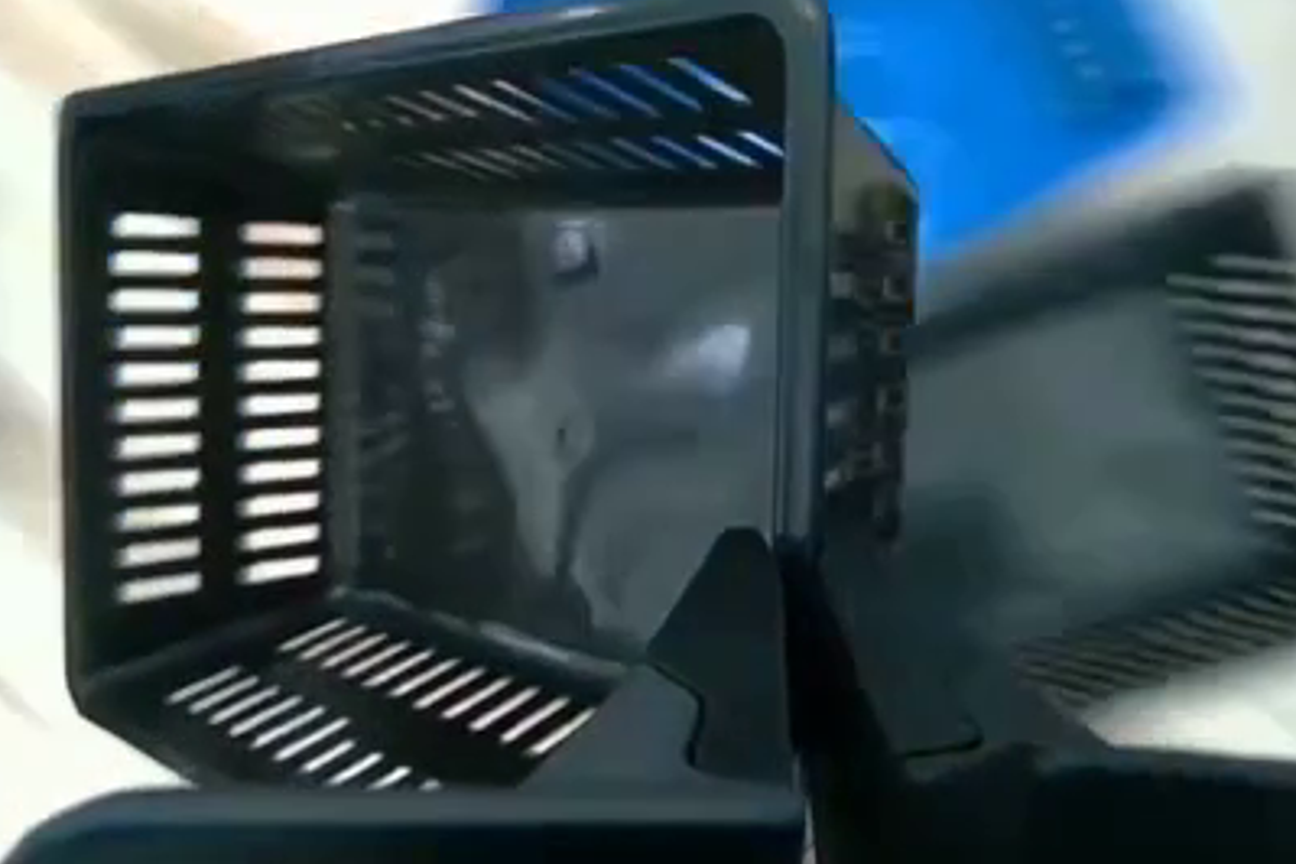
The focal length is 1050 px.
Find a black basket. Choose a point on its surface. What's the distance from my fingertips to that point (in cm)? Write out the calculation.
Where the fingertips would meet: pixel (758, 576), depth ≈ 10.9 cm
Black basket: pixel (1154, 514), depth ≈ 31.1 cm
Forward = object depth − fingertip depth = 31.1 − 10.9 = 20.2 cm
Right of the fingertips ≈ 13.8 cm
Down from the fingertips ≈ 1.6 cm
Total distance = √(forward² + right² + down²) = √(20.2² + 13.8² + 1.6²) = 24.5 cm
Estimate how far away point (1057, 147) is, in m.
0.306
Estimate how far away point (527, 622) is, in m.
0.191
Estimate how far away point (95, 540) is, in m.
0.182
